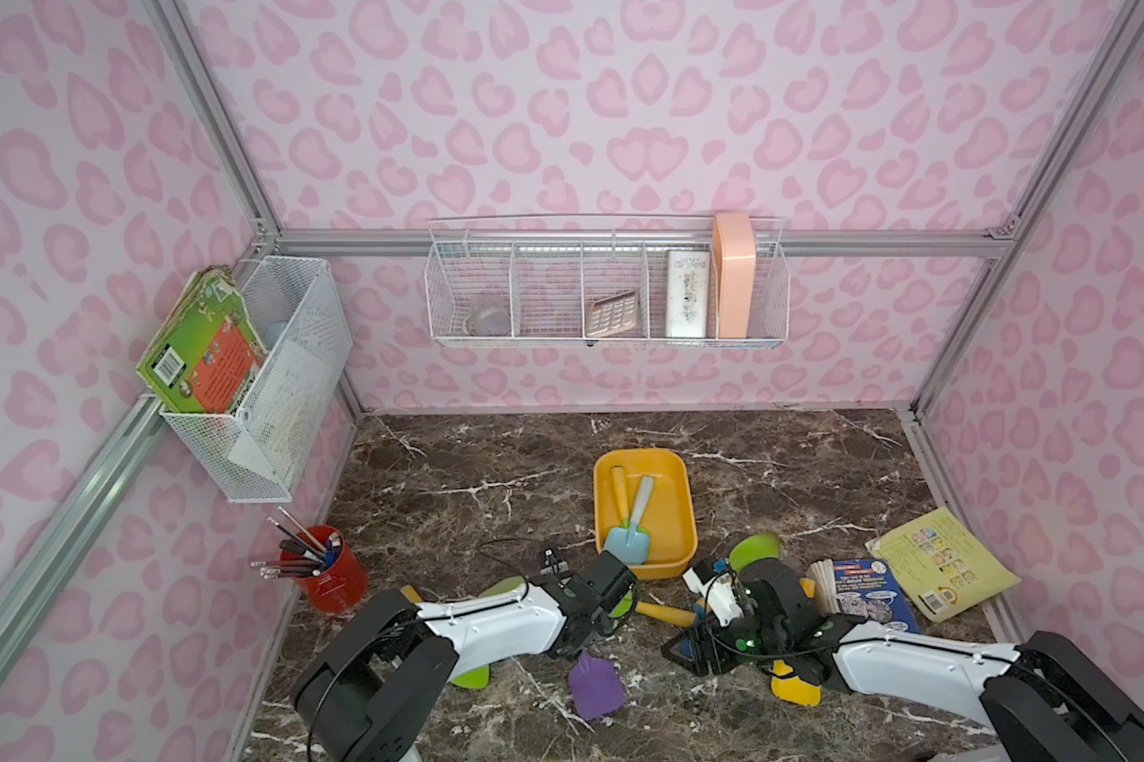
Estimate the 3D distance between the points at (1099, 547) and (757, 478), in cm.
51.1
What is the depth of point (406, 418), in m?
1.23
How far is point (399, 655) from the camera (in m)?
0.52
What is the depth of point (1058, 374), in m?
0.91
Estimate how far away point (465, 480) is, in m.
1.13
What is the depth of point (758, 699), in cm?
86.1
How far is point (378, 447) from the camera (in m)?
1.18
